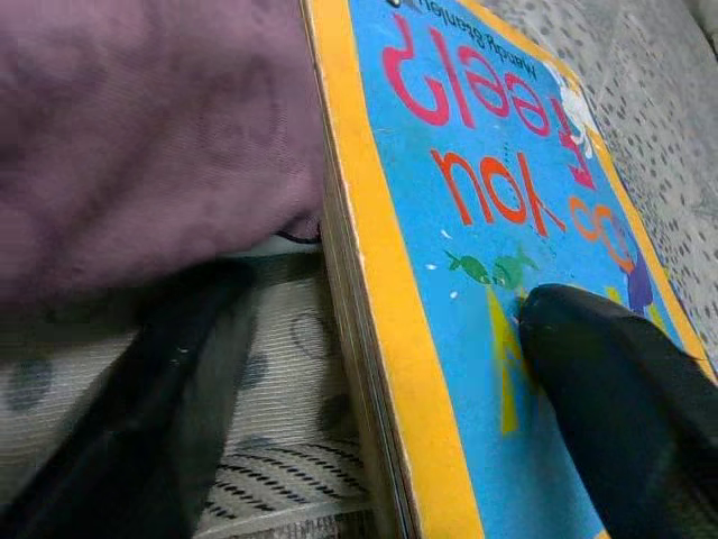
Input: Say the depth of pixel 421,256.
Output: 9.1 centimeters
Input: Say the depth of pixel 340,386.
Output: 9.5 centimeters
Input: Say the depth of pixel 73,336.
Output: 7.8 centimeters
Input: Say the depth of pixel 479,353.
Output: 9.0 centimeters
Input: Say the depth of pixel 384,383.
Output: 7.3 centimeters
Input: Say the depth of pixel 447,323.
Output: 8.7 centimeters
